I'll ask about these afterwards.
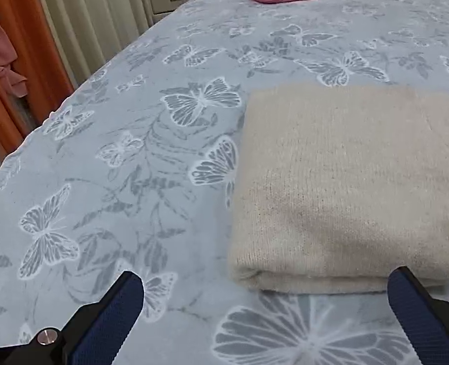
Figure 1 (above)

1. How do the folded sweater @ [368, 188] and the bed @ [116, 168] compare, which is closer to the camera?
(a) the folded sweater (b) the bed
a
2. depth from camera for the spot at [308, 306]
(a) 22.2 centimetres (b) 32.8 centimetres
a
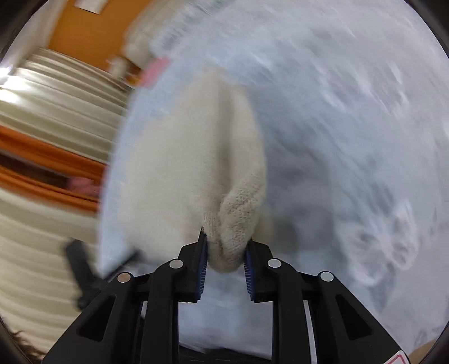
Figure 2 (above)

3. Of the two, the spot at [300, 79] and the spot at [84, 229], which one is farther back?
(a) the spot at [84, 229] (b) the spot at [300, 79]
a
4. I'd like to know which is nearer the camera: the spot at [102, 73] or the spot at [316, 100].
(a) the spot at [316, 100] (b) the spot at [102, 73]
a
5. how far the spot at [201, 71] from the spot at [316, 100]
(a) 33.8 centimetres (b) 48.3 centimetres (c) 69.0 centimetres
a
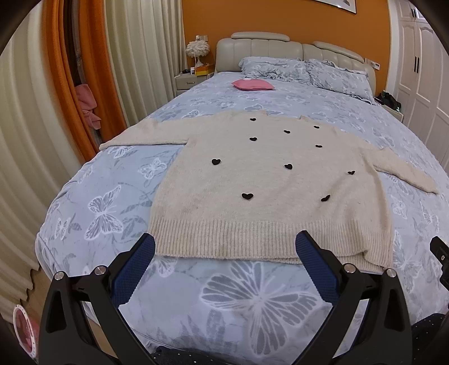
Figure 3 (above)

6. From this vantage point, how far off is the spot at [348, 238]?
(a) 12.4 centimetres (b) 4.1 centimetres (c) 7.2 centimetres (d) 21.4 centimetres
d
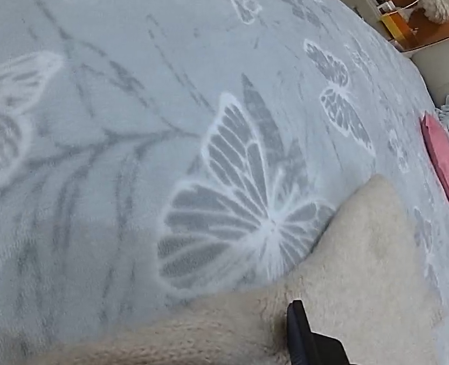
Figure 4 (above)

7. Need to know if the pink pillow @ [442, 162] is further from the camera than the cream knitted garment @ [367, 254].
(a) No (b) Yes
b
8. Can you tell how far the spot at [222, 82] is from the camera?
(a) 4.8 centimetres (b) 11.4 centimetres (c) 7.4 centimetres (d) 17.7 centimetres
d
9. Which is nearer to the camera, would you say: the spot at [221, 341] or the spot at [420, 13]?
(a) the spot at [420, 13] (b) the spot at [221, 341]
b
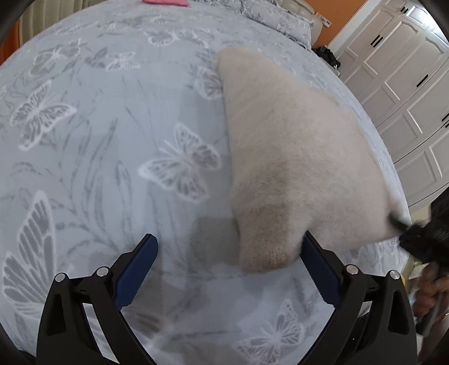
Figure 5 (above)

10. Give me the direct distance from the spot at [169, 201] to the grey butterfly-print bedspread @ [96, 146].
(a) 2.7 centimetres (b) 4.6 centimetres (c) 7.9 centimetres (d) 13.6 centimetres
c
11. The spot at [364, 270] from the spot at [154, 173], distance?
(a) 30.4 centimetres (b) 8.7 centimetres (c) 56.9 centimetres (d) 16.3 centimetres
a
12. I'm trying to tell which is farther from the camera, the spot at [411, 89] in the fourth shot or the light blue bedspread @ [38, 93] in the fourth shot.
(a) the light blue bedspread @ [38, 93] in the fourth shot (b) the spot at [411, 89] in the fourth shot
b
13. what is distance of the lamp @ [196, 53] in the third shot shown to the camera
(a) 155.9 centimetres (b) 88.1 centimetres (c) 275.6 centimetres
a
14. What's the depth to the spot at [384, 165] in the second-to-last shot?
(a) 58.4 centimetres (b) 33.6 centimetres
b
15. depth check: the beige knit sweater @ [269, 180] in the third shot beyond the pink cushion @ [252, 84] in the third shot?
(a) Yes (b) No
b
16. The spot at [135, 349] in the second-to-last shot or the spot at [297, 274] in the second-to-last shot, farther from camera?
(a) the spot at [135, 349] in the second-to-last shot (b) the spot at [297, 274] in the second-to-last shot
b
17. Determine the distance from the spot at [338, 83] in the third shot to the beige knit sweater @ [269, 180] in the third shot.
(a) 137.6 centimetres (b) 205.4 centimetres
a
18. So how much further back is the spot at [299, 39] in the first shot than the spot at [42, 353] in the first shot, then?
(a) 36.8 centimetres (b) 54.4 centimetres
b
